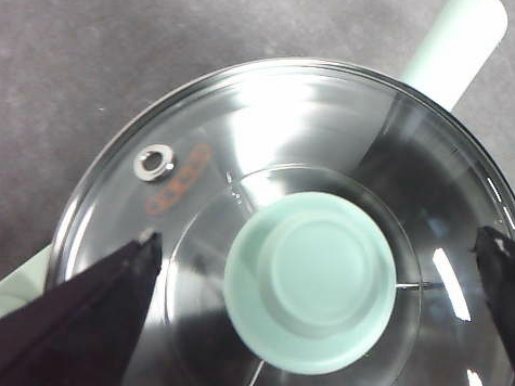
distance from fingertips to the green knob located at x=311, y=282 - 1 cm.
